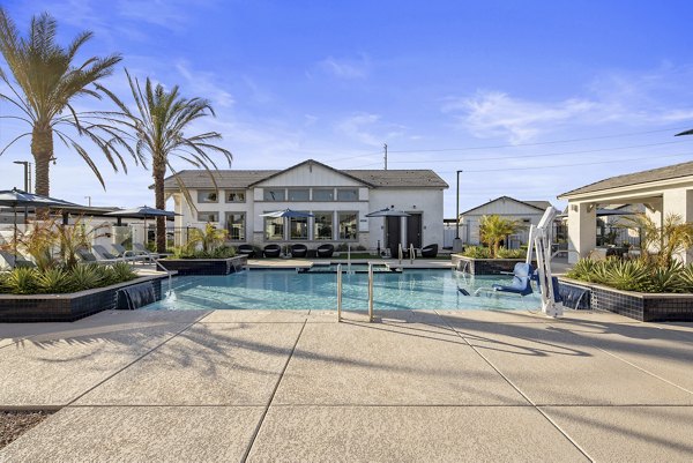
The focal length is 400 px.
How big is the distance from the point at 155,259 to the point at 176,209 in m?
10.7

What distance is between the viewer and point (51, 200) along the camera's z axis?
12.1m

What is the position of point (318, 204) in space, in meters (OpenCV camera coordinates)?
(-1.81, -1.70, 25.39)

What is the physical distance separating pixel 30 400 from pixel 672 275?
955cm

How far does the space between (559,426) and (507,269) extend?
43.7ft

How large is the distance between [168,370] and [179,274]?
39.2ft

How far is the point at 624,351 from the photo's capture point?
16.3ft

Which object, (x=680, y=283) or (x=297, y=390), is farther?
(x=680, y=283)

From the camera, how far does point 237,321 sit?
650 cm

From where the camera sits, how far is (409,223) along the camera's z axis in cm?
2559

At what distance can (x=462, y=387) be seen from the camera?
3807 millimetres

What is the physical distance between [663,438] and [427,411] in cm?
167

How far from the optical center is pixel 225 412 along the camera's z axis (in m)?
3.26

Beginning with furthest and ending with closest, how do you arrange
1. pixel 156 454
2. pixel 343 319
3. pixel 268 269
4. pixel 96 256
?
pixel 268 269, pixel 96 256, pixel 343 319, pixel 156 454

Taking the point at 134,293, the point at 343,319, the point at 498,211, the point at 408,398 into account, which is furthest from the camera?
the point at 498,211

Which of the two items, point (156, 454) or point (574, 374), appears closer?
point (156, 454)

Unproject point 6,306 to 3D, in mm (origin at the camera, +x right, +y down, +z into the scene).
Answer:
(-5562, 1228, 6500)

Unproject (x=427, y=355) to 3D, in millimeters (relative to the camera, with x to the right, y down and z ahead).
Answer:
(982, 1490, 4793)

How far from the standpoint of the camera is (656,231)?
878 centimetres

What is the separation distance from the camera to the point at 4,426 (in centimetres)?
308

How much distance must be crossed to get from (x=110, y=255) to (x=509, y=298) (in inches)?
549

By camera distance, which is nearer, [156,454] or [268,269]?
[156,454]

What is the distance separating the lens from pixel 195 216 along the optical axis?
83.9 feet
